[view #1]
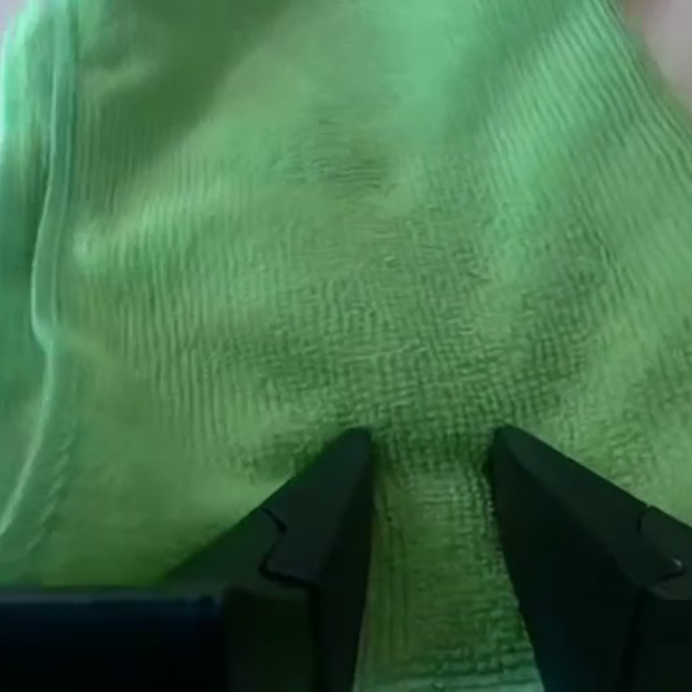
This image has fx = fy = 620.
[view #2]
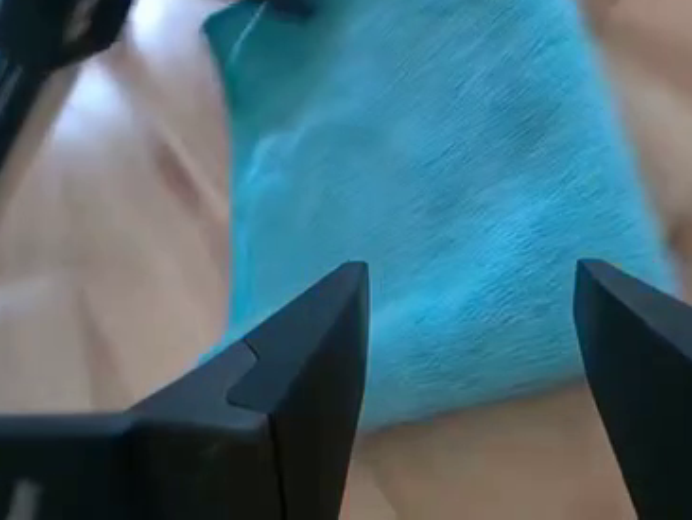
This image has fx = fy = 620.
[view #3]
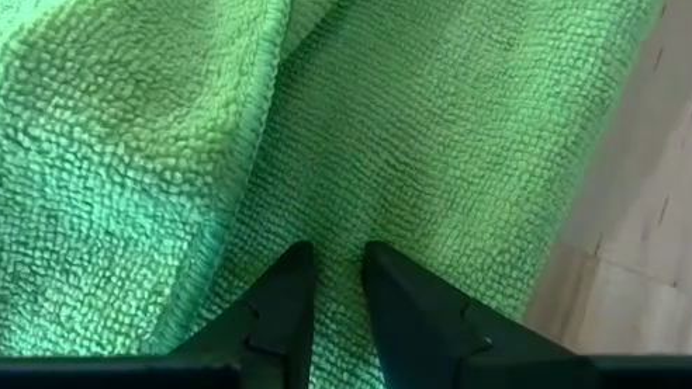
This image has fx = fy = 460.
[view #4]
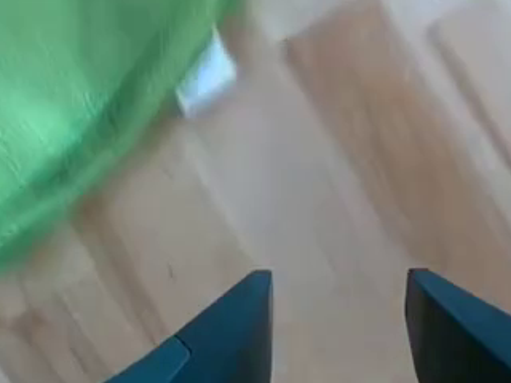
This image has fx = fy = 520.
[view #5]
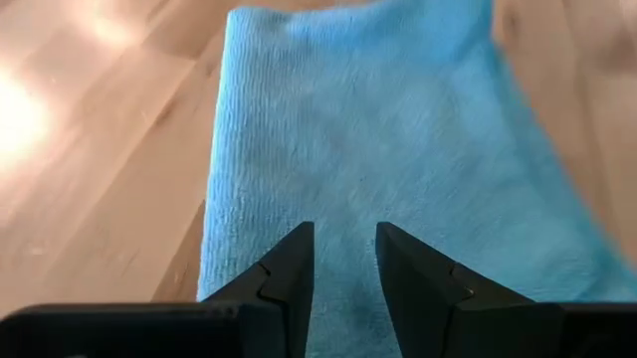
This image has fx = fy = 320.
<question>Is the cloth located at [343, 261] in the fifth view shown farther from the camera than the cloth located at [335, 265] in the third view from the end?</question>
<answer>Yes</answer>
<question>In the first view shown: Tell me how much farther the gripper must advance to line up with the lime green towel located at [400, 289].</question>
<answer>Roughly 2.2 centimetres</answer>
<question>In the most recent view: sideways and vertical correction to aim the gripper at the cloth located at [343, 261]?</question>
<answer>Left: 0.1 centimetres and down: 1.9 centimetres</answer>
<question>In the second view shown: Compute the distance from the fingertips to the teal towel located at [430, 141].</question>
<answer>Roughly 10.4 centimetres</answer>
